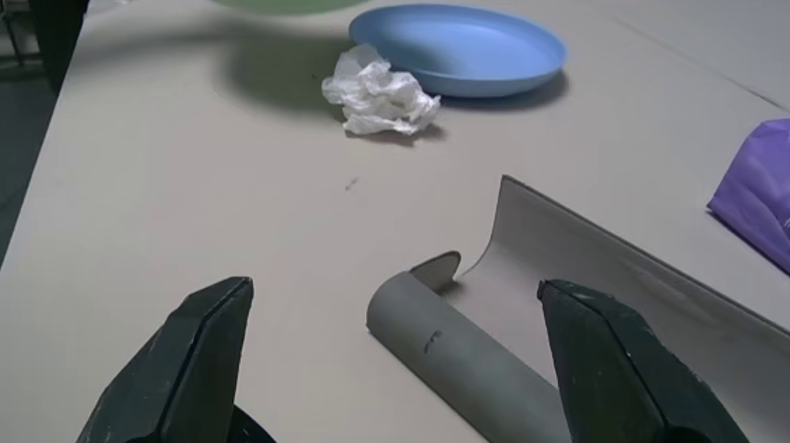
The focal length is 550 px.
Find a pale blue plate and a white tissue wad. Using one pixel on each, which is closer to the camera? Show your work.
Pale blue plate: at (464, 51), depth ~ 51.4 cm
White tissue wad: at (381, 99), depth ~ 37.4 cm
Depths: 37.4 < 51.4
Answer: white tissue wad
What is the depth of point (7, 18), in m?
2.384
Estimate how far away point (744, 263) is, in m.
0.299
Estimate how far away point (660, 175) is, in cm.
36.8
